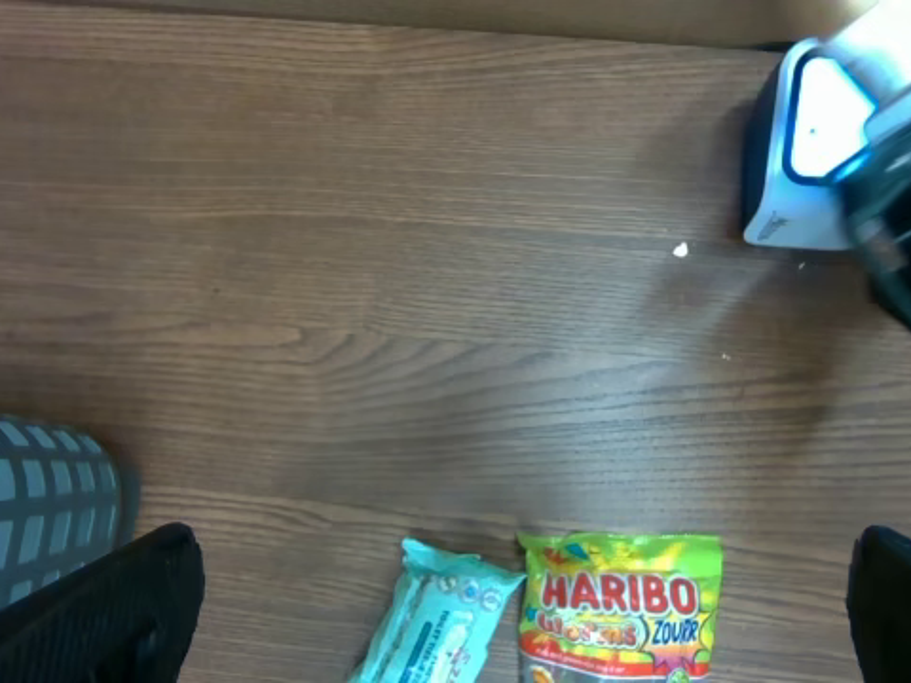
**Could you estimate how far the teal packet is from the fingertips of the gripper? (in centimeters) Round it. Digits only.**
34

